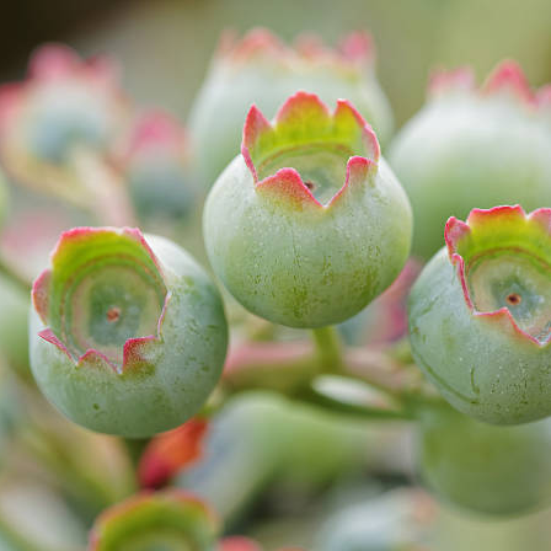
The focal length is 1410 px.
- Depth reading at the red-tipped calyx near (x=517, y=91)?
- Approximately 7.5 cm
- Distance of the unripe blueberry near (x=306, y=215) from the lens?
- Approximately 6.0 cm
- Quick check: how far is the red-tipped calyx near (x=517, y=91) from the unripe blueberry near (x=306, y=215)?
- Approximately 2.0 cm
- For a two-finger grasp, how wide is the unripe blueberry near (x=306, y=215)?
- Approximately 0.9 cm
